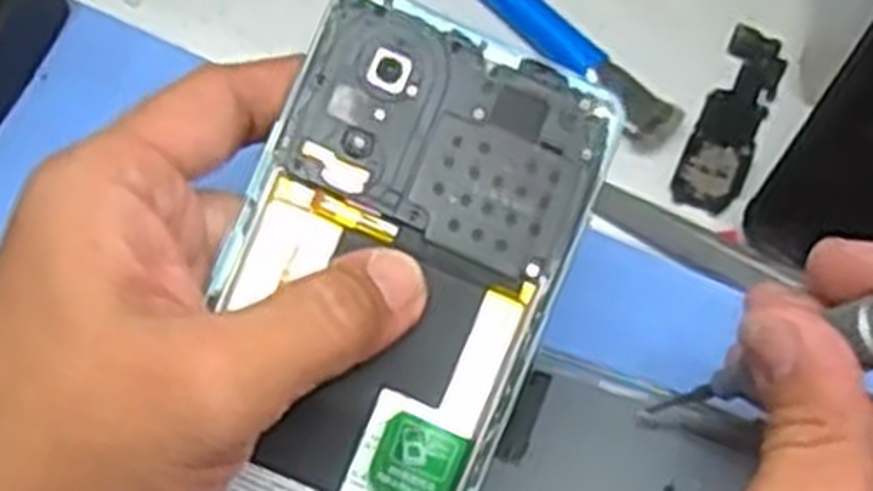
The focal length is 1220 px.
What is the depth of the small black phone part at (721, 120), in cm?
38.4
